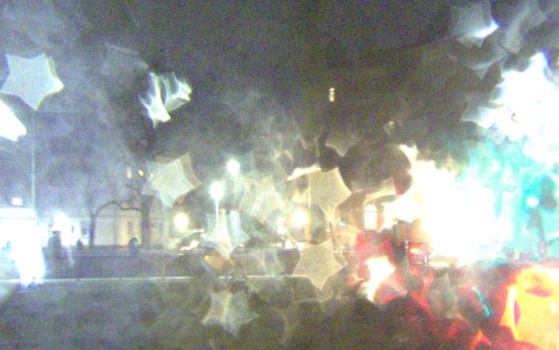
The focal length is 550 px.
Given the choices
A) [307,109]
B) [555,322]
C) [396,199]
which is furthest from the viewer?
[396,199]

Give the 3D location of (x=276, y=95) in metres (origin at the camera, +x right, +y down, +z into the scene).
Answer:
(-0.04, -0.95, 7.05)

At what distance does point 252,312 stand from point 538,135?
35.8ft

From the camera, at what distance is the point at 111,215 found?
5798cm

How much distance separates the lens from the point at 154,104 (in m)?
41.4

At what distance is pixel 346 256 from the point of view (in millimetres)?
20023

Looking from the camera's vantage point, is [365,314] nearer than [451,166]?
Yes

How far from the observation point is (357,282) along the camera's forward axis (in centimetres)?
878

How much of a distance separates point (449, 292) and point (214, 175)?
32.1 m

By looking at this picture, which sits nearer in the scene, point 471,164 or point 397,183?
point 397,183

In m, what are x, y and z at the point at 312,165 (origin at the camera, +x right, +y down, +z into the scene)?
(0.51, -0.14, 8.69)

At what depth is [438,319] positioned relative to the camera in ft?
23.5

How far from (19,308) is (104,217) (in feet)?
176

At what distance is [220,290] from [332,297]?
6.18 feet

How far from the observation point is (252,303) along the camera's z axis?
7171 mm

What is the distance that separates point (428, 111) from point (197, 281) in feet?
132

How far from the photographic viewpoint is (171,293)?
7.54 metres

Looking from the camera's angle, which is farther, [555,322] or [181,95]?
[181,95]

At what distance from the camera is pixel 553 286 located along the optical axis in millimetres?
4781

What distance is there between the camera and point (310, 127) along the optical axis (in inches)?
344

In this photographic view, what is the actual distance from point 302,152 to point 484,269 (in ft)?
11.9

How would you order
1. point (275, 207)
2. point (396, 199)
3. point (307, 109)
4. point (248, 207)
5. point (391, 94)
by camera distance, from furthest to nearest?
point (275, 207)
point (248, 207)
point (396, 199)
point (391, 94)
point (307, 109)

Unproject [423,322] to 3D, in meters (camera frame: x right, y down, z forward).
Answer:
(1.87, 1.83, 7.07)
